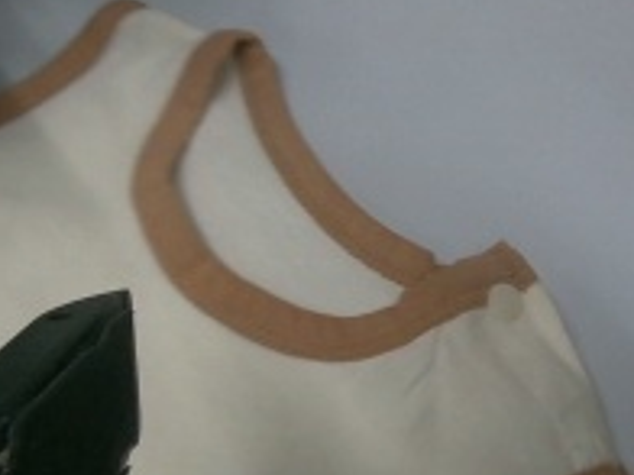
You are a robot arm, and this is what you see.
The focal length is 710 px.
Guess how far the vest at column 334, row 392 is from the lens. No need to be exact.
Approximately 16 centimeters.
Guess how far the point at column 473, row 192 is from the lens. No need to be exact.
Approximately 19 centimeters.
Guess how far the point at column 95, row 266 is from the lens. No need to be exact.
Approximately 19 centimeters.
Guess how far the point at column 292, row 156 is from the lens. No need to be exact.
Approximately 20 centimeters.
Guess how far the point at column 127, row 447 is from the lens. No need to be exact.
Approximately 9 centimeters.
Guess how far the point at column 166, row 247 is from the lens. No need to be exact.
Approximately 19 centimeters.
